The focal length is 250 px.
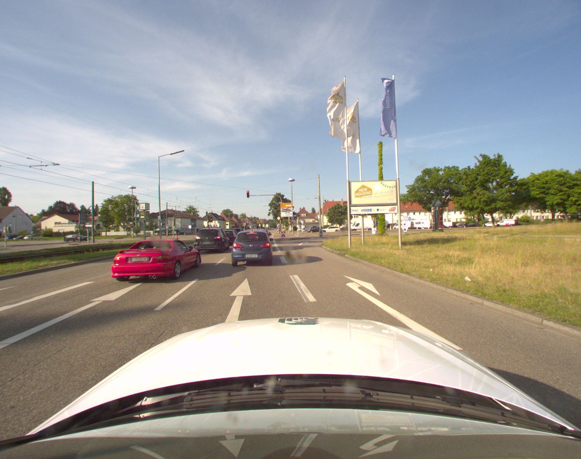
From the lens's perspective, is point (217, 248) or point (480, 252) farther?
point (217, 248)

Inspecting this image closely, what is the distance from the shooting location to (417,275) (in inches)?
287

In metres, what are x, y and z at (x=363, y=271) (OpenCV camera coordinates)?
(2.60, 1.46, 8.71)

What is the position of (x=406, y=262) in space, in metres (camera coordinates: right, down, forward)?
(4.62, 1.31, 9.74)

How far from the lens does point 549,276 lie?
21.8ft

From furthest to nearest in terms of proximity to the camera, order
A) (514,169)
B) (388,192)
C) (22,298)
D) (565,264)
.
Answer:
(514,169) → (388,192) → (565,264) → (22,298)

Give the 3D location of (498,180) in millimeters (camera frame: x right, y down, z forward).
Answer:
(29888, -6932, 34538)

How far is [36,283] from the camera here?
731cm

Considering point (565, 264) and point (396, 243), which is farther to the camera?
point (396, 243)

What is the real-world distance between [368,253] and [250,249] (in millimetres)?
5990

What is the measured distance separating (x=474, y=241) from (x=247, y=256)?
17.1 metres

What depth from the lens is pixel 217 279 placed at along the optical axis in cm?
758

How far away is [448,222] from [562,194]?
42965 millimetres

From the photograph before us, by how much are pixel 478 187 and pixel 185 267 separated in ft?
151

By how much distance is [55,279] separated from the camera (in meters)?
8.03

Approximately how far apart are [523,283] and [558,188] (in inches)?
1790

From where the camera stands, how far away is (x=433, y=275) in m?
7.22

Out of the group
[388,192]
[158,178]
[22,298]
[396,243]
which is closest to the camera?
[22,298]

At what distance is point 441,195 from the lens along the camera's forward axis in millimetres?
54536

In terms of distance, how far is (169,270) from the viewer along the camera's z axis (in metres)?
7.26

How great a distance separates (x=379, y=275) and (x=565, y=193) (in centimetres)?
4639

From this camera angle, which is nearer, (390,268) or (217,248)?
(390,268)

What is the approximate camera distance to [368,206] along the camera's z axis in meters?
15.7
